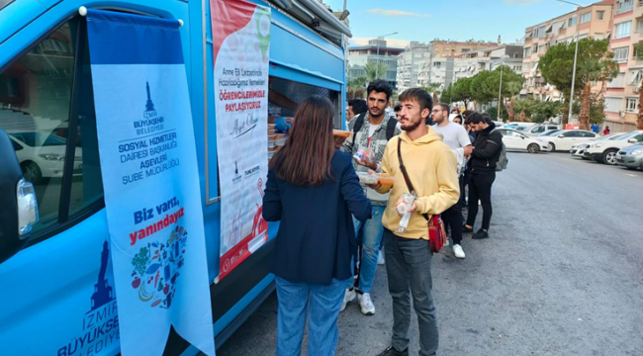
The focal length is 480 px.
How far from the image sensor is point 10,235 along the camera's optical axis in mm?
1325

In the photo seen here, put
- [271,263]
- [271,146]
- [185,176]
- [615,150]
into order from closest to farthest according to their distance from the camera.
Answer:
[185,176] < [271,263] < [271,146] < [615,150]

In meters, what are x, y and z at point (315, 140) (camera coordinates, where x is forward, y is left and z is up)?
(2.47, 0.03, 0.19)

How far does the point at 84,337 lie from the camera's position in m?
1.84

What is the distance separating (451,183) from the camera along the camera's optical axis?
9.98 ft

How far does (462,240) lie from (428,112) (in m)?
4.02

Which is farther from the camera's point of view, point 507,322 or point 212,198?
point 507,322

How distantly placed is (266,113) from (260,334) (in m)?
1.76

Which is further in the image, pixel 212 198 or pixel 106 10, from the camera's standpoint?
pixel 212 198

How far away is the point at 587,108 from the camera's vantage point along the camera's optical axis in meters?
36.1

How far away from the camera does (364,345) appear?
373 cm

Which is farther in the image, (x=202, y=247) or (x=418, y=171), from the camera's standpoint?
(x=418, y=171)

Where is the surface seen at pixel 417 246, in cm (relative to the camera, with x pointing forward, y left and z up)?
(315, -64, -45)

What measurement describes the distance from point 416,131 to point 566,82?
1686 inches

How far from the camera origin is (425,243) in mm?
3168

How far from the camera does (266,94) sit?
3.42m

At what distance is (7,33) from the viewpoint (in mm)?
1466

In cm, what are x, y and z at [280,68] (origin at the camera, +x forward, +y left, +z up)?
(372, 32, 85)

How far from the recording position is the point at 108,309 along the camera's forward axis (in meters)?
1.96

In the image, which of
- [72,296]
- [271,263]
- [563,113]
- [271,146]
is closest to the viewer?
[72,296]

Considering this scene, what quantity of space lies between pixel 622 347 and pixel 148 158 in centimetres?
382

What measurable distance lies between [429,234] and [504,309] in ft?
6.12

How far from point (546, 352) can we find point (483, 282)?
5.01 feet
